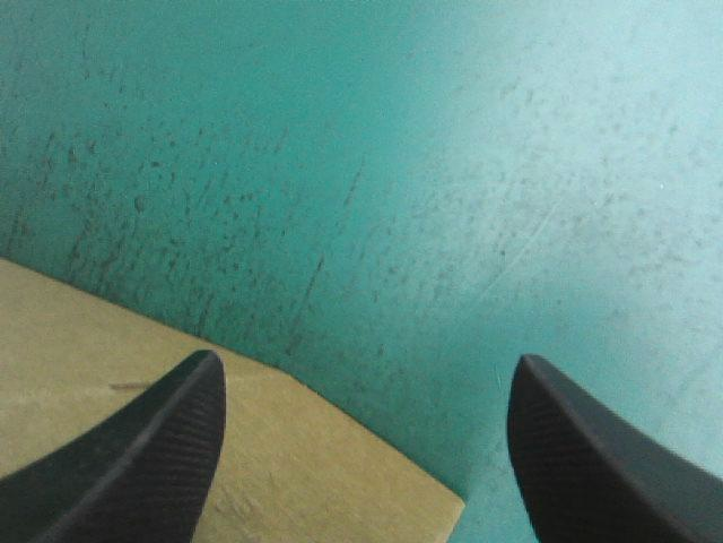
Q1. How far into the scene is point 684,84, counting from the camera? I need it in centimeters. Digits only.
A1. 22.3

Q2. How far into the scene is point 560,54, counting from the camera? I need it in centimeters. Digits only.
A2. 24.0

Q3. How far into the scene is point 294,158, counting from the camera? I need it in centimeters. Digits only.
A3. 28.5

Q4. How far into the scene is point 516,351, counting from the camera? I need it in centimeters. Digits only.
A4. 24.3

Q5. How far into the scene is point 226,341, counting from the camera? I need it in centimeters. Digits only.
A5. 29.5

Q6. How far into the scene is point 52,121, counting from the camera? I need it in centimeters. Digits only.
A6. 34.3

